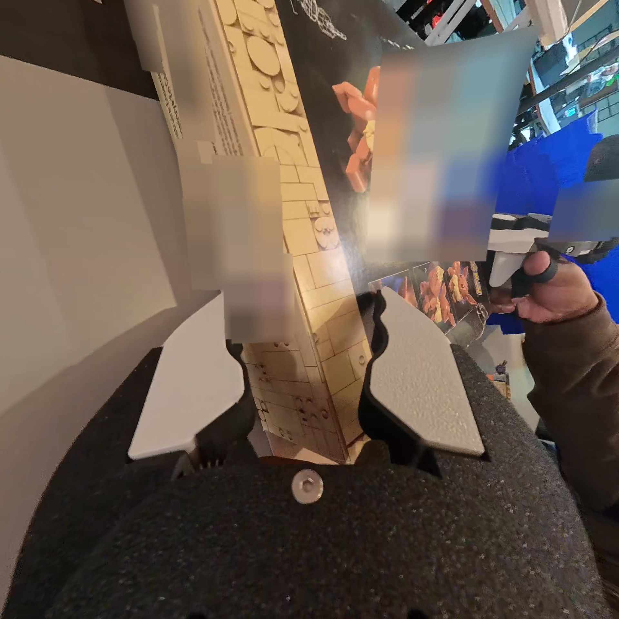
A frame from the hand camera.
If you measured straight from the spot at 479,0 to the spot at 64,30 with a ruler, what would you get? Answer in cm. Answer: Approximately 266.9 centimeters
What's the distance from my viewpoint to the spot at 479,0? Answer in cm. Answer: Approximately 165.5 centimeters
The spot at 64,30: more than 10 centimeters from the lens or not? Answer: Yes
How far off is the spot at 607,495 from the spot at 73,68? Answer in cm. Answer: Approximately 74.1 centimeters
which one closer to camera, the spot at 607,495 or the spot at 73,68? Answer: The spot at 73,68
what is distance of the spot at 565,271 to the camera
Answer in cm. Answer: Approximately 27.0 centimeters
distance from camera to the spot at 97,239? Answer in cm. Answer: Approximately 12.9 centimeters
